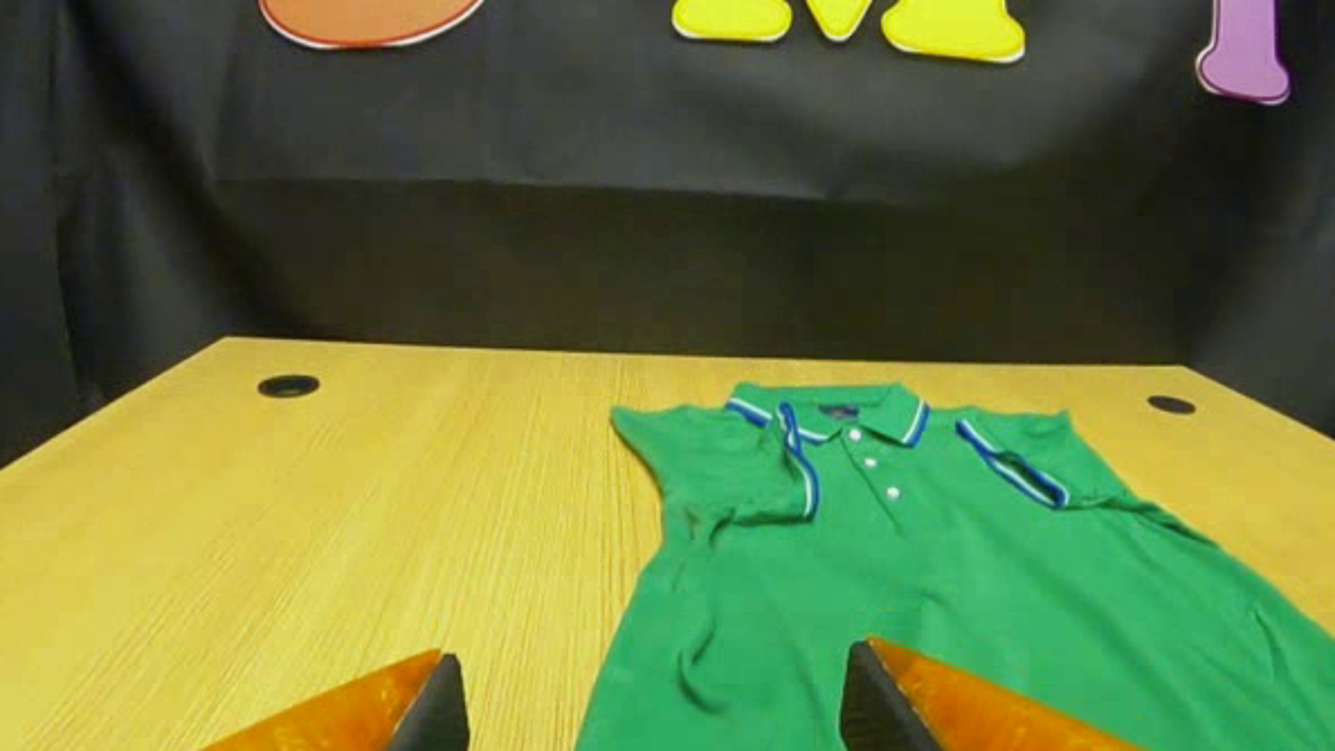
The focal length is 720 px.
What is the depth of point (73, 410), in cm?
63.8
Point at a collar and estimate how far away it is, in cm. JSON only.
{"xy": [884, 405], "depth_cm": 55.5}
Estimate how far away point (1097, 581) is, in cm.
31.9
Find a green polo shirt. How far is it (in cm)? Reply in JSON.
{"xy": [875, 513], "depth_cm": 40.5}
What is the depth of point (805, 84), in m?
0.635
